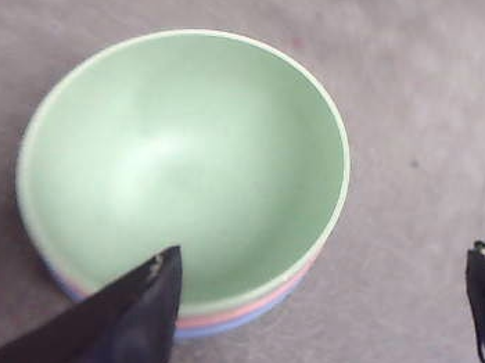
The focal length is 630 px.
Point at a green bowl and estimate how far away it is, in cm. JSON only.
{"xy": [197, 140], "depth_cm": 39.3}
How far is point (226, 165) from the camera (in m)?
0.392
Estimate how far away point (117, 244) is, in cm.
34.9
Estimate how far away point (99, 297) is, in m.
0.088
